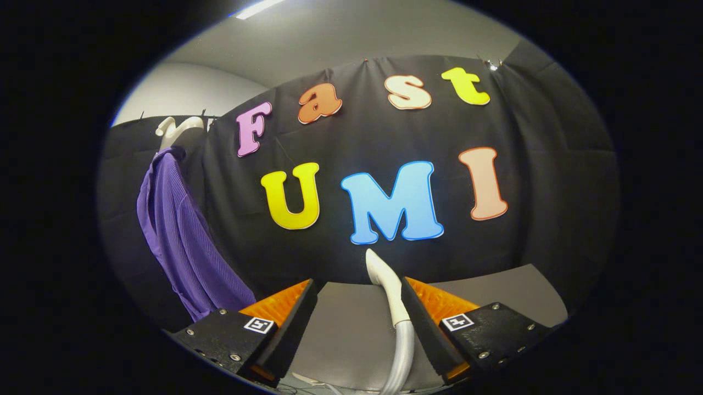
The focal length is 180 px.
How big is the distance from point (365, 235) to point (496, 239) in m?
0.502

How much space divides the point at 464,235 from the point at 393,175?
1.167 feet

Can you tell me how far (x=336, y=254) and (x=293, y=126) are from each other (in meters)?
0.684

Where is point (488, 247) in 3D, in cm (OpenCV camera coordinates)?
(47.9, 17.8, 51.2)

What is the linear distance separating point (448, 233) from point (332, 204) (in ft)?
1.473

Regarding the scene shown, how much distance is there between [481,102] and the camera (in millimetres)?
464

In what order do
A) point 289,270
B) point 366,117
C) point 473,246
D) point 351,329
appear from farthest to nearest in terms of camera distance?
point 289,270 → point 366,117 → point 473,246 → point 351,329

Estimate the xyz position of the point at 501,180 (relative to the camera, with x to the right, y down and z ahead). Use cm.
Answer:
(50.6, -9.6, 47.6)

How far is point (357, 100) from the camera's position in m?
0.640

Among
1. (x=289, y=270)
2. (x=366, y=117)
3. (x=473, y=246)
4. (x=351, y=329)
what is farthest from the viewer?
(x=289, y=270)

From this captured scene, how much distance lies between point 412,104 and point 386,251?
2.162 ft

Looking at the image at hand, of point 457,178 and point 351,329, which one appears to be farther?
point 457,178

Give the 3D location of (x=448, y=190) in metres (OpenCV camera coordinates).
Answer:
(0.312, -0.057, 0.557)

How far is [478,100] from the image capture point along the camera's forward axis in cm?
46.7

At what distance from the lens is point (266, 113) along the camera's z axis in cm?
73.7

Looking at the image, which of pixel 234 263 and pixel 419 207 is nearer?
pixel 419 207

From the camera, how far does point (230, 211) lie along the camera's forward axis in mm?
799

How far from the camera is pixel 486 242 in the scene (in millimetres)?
516

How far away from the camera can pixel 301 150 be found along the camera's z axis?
72.0cm

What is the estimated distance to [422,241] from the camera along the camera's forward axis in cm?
59.4

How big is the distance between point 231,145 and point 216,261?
2.984 ft

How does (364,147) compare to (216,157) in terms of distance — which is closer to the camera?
(364,147)

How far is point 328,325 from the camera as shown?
9.77 inches
